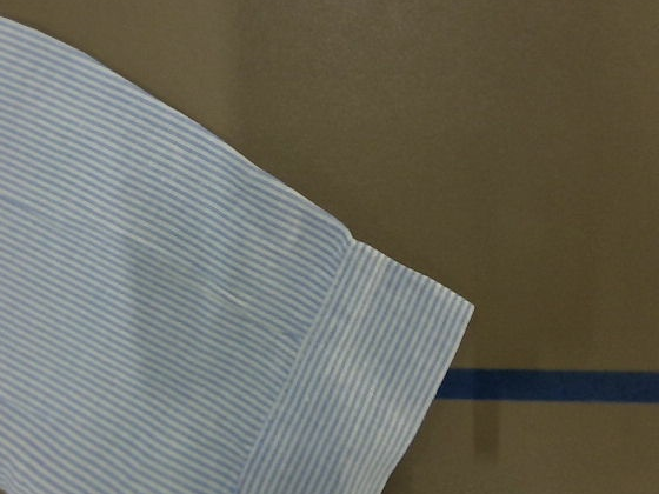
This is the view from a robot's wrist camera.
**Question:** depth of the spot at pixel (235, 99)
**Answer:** ~0.171 m

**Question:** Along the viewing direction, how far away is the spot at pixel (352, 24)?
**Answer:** ~0.168 m

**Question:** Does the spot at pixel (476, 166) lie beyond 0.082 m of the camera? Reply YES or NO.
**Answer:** YES

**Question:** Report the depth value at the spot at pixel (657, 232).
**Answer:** ~0.167 m

